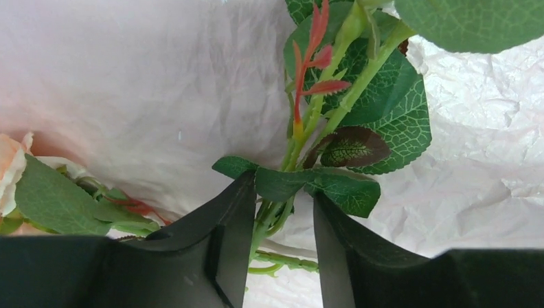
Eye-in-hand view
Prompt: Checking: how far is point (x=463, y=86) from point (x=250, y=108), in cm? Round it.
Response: roughly 9 centimetres

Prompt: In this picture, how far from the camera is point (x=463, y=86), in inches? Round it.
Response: About 4 inches from the camera.

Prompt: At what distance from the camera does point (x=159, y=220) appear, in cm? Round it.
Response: Looks like 18 centimetres.

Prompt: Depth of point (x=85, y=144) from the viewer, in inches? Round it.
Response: 6 inches or so.

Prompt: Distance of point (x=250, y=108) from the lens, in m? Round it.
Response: It's roughly 0.13 metres from the lens.

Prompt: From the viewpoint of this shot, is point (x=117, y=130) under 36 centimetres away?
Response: yes

